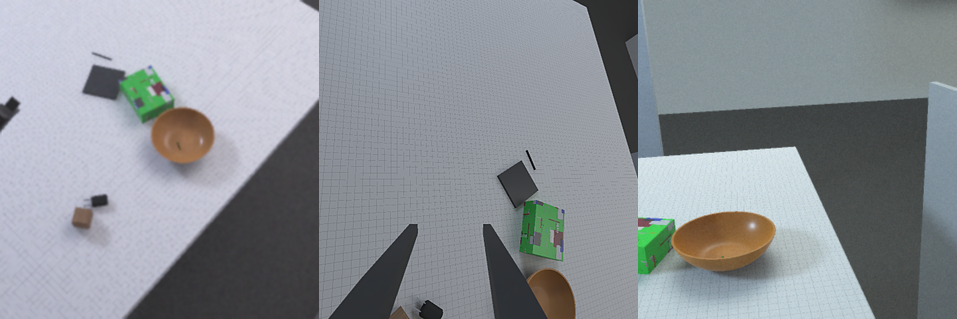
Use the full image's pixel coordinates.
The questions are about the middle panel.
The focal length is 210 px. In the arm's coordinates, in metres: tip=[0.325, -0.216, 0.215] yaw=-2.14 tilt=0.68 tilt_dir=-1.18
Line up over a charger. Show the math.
Charger: at (429, 310)
Spot straight below the gripper: (400, 226)
Gap right in the picture ≈ 0.055 m
Gap up in the picture ≈ -0.126 m
Picture right, in the arm's axes = (cos(yaw), sin(yaw)) = (cos(-2.14), sin(-2.14)) = (-0.539, -0.842)
Picture up, in the arm's axes = (-sin(yaw), cos(yaw)) = (0.842, -0.539)
Move = gap right × picture right + gap up × picture up = 0.055 × (-0.539, -0.842) + (-0.126) × (0.842, -0.539) = (-0.136, 0.022) m
New position = tip + move = (0.325, -0.216) + (-0.136, 0.022) = (0.189, -0.194) m
Distance to move = √((-0.136)² + 0.022²) = 0.138 m
Lined up already (within 0.02 m)? 0.138 ≥ 0.02, so no
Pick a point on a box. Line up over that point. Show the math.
Box: at (542, 230)
Spot straight below the gripper: (400, 226)
Gap right in the picture ≈ 0.284 m
Gap up in the picture ≈ -0.008 m
Picture right, in the arm's axes = (cos(yaw), sin(yaw)) = (cos(-2.14), sin(-2.14)) = (-0.539, -0.842)
Picture up, in the arm's axes = (-sin(yaw), cos(yaw)) = (0.842, -0.539)
Move = gap right × picture right + gap up × picture up = 0.284 × (-0.539, -0.842) + (-0.008) × (0.842, -0.539) = (-0.160, -0.235) m
New position = tip + move = (0.325, -0.216) + (-0.160, -0.235) = (0.165, -0.451) m
Distance to move = √((-0.160)² + (-0.235)²) = 0.284 m
Lined up already (within 0.02 m)? 0.284 ≥ 0.02, so no
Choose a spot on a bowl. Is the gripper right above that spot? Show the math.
Bowl: at (553, 294)
Spot straight below the gripper: (400, 226)
Gap right in the picture ≈ 0.327 m
Gap up in the picture ≈ -0.136 m
Picture right, in the arm's axes = (cos(yaw), sin(yaw)) = (cos(-2.14), sin(-2.14)) = (-0.539, -0.842)
Picture up, in the arm's axes = (-sin(yaw), cos(yaw)) = (0.842, -0.539)
Move = gap right × picture right + gap up × picture up = 0.327 × (-0.539, -0.842) + (-0.136) × (0.842, -0.539) = (-0.291, -0.202) m
New position = tip + move = (0.325, -0.216) + (-0.291, -0.202) = (0.034, -0.418) m
Distance to move = √((-0.291)² + (-0.202)²) = 0.354 m
Lined up (within 0.02 m)? 0.354 ≥ 0.02, so no
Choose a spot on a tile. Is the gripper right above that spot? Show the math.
Tile: at (518, 183)
Spot straight below the gripper: (400, 226)
Gap right in the picture ≈ 0.256 m
Gap up in the picture ≈ 0.095 m
Picture right, in the arm's axes = (cos(yaw), sin(yaw)) = (cos(-2.14), sin(-2.14)) = (-0.539, -0.842)
Picture up, in the arm's axes = (-sin(yaw), cos(yaw)) = (0.842, -0.539)
Move = gap right × picture right + gap up × picture up = 0.256 × (-0.539, -0.842) + 0.095 × (0.842, -0.539) = (-0.058, -0.267) m
New position = tip + move = (0.325, -0.216) + (-0.058, -0.267) = (0.267, -0.483) m
Distance to move = √((-0.058)² + (-0.267)²) = 0.273 m
Lined up (within 0.02 m)? 0.273 ≥ 0.02, so no
